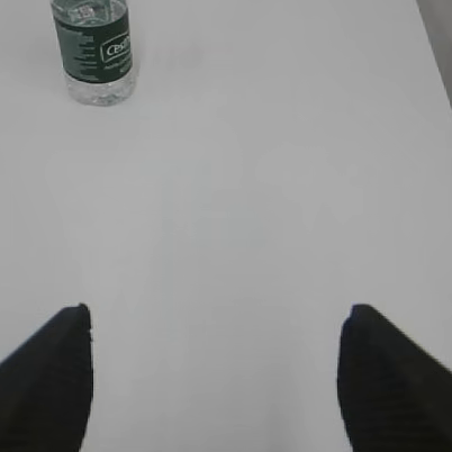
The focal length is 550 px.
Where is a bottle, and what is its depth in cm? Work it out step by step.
Position in the image: (90, 37)
Endpoints: (57, 35), (130, 26)
Span in pixels = sqrt((130 - 57)**2 + (35 - 26)**2) = 74 px
Actual span ~ 5.6 cm
Depth = focal length * actual span / span in pixels = 550 * 5.6 / 74 = 41.6 cm
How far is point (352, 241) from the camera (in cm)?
41.0
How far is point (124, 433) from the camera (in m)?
0.320
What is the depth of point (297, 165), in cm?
45.3
